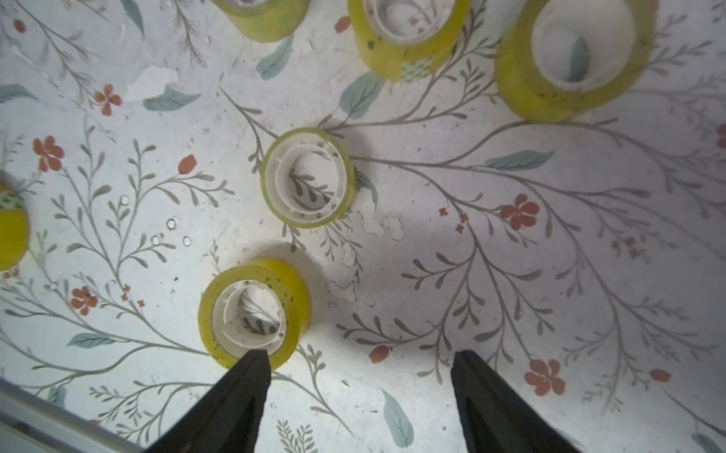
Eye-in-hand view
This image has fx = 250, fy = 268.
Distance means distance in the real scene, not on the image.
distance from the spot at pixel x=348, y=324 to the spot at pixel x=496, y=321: 7.2 cm
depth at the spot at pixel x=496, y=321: 12.1 cm
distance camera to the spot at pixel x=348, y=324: 12.9 cm
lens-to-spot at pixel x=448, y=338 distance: 12.4 cm
